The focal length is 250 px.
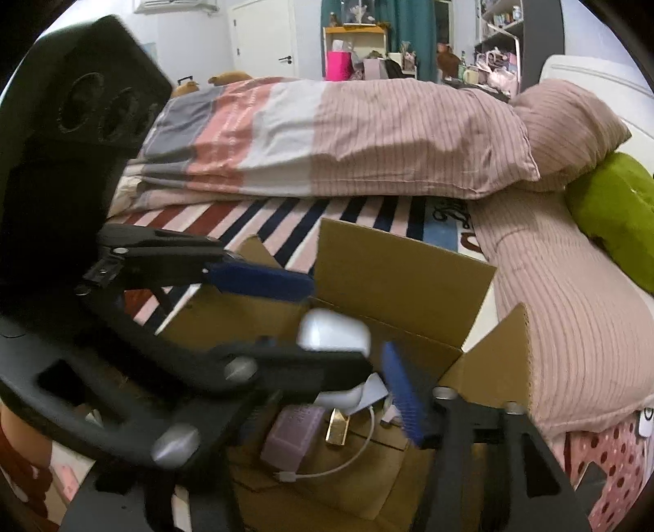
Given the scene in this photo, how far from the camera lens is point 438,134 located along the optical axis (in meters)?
0.352

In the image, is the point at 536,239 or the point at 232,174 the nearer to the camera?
the point at 536,239

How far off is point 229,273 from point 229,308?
4.2cm

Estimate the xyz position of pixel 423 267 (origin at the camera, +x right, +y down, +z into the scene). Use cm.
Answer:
(6.5, -0.8, 16.0)

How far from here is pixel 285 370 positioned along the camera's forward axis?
6.6 cm

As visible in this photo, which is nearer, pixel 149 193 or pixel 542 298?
pixel 542 298

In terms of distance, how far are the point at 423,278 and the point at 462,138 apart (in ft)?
1.121

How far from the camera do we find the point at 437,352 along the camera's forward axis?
0.591 feet

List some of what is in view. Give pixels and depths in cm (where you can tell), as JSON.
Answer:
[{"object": "white cable", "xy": [327, 471]}, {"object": "open cardboard box", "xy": [401, 278], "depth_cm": 17.0}, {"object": "purple block", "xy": [290, 434], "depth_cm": 19.3}, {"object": "pink quilt", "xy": [368, 135], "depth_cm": 40.5}]

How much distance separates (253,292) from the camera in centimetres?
13.3

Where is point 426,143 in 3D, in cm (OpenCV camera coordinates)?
(17.1, -23.1, 36.1)

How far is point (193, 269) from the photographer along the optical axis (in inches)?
4.41

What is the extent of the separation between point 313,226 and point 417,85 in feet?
1.286

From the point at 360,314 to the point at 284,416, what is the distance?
0.118 meters

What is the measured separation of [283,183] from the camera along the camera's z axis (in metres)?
0.485

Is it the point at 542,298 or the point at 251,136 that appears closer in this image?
the point at 542,298

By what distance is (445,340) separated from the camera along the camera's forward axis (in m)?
0.172

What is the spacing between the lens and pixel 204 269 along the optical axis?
0.119 meters
